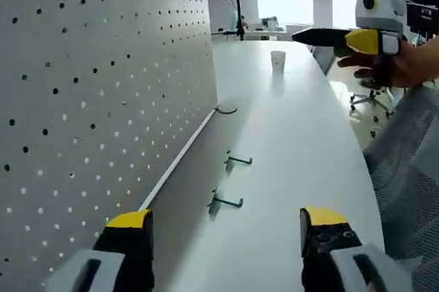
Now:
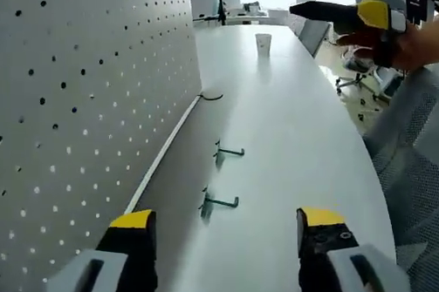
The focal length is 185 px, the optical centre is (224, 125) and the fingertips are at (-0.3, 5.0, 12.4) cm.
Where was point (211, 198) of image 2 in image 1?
[219, 197]
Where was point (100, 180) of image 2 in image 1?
[113, 188]
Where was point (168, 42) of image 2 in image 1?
[188, 59]
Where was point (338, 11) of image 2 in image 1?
[338, 36]
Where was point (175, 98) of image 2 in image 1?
[192, 112]
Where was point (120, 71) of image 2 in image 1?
[147, 85]
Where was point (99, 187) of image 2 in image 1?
[112, 194]
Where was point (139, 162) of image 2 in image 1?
[149, 175]
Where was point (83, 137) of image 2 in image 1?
[99, 150]
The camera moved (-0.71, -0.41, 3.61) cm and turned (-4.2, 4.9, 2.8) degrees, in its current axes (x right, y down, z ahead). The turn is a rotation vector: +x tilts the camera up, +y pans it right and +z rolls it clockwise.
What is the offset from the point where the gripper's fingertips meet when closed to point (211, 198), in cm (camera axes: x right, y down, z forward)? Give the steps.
Same point in image 1: (219, 197)
Lens distortion: too large to triangulate
Depth: about 22.4 cm
Right of the camera: about -1.7 cm
Down from the camera: about 9.2 cm
Offset = (right, down, depth) - fingertips = (-1.7, 9.2, 22.4) - (-0.3, 5.0, 12.4) = (-1.4, 4.2, 10.0) cm
Is that point where the fingertips would close? no
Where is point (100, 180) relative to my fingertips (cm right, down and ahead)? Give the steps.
Same point in image 1: (113, 188)
Lens distortion: too large to triangulate
Depth: about 16.1 cm
Right of the camera: about -13.4 cm
Down from the camera: about 6.0 cm
Offset = (right, down, depth) - fingertips = (-13.4, 6.0, 16.1) - (-0.3, 5.0, 12.4) = (-13.1, 1.0, 3.7) cm
Is that point where the fingertips would close? no
